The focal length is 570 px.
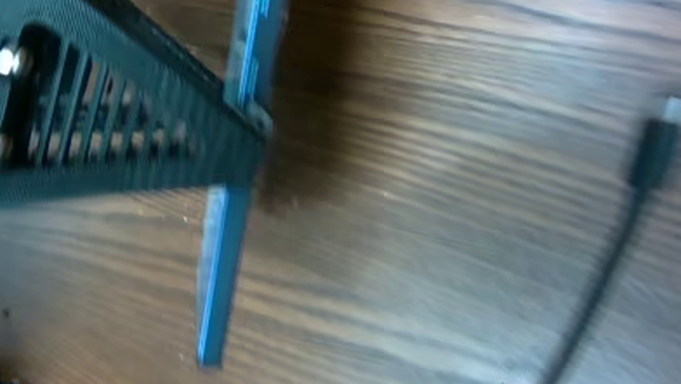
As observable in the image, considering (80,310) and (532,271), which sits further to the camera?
(80,310)

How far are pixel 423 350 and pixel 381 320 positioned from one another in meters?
0.02

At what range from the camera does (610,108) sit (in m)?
0.18

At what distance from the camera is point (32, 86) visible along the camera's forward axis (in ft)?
0.41

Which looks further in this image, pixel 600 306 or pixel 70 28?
pixel 600 306

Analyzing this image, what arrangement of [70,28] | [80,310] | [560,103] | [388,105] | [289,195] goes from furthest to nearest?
[80,310] → [289,195] → [388,105] → [560,103] → [70,28]

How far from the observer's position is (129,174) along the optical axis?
13.7 centimetres

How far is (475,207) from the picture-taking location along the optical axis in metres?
0.21

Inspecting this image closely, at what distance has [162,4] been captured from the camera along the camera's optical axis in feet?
0.85

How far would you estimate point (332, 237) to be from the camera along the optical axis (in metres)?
0.24

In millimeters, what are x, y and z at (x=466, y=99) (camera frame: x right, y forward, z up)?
(43, 204, 32)

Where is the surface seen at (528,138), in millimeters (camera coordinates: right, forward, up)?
(62, 198, 18)

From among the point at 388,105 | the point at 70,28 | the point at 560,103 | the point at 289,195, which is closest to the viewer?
the point at 70,28

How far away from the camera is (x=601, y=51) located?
18.3 centimetres

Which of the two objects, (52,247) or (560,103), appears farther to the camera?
(52,247)

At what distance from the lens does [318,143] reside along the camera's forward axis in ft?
0.77

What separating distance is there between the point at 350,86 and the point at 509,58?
0.06m

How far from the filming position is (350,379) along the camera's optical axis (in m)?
0.25

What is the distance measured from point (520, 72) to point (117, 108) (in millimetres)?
130

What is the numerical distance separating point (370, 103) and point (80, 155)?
11.8 centimetres

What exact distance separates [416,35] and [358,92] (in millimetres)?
30

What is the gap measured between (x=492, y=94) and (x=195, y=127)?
10.8 cm

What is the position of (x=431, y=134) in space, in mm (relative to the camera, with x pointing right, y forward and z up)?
(32, 212, 21)
